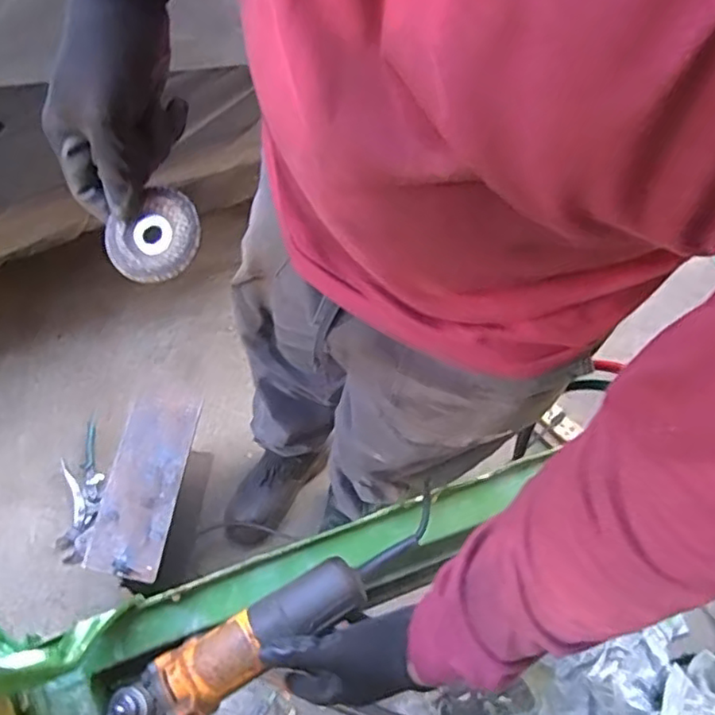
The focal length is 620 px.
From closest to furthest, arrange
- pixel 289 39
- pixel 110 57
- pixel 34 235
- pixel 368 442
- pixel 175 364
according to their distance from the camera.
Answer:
pixel 289 39, pixel 110 57, pixel 368 442, pixel 34 235, pixel 175 364

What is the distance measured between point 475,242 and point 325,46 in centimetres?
13.9

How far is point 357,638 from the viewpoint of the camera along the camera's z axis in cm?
47.3

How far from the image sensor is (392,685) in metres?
0.479

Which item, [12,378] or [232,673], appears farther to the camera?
[12,378]

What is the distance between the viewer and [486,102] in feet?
0.875

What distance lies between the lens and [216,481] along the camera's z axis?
1.282 m

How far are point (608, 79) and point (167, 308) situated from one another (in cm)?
136.8

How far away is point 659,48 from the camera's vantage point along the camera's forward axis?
0.693ft

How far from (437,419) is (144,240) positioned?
33.5cm

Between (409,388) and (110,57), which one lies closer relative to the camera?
(110,57)

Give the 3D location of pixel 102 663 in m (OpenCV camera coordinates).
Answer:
(-0.236, 0.284, 0.514)

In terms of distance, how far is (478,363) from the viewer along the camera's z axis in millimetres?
562

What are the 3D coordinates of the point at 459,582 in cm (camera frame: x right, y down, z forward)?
(7.1, 16.2, 43.8)

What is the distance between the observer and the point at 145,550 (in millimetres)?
942

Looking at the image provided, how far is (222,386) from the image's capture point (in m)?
1.406

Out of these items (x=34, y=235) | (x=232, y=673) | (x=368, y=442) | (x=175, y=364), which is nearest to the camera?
(x=232, y=673)

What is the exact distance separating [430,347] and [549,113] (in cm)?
33.2

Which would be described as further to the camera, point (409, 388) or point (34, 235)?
point (34, 235)

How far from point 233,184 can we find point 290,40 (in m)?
1.318

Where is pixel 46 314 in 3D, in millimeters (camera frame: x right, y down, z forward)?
(-760, -100, 1441)

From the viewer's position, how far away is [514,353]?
21.50 inches

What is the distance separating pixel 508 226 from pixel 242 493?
963 mm
